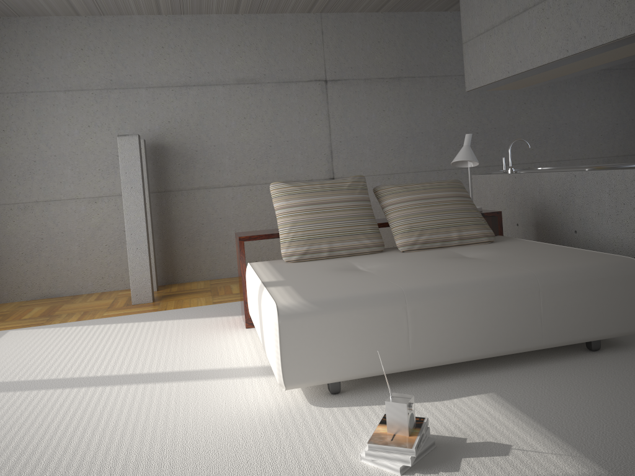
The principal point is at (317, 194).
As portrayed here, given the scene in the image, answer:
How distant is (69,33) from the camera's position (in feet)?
20.2

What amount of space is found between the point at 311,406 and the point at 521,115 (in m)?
5.83

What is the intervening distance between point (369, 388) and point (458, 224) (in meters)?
1.72

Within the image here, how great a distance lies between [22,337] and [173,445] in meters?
2.75

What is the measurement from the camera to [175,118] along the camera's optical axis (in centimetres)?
642

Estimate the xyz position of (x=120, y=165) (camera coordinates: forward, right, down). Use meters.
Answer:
(5.40, -1.94, -0.29)

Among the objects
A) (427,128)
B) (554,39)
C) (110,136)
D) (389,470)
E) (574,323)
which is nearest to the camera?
(389,470)

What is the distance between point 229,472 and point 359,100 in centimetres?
533

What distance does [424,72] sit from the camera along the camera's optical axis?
7.08 meters

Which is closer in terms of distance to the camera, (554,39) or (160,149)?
(554,39)

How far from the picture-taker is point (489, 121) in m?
7.29

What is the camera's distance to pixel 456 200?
14.2 ft

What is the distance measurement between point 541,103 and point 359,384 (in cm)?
576

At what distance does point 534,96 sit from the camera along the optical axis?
7430 millimetres

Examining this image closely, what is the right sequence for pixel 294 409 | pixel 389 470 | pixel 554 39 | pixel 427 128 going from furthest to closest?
pixel 427 128 > pixel 554 39 > pixel 294 409 > pixel 389 470

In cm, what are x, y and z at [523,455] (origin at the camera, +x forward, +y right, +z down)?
(212, 79, 101)

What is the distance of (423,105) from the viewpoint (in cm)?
709

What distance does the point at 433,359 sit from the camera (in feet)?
9.39

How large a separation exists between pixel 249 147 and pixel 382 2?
7.72ft

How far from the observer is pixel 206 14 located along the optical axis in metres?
6.48

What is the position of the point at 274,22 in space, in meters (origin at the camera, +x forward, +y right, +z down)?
(6.65, -0.52, -2.08)

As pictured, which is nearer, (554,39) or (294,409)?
(294,409)

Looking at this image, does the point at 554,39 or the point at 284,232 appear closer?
the point at 284,232
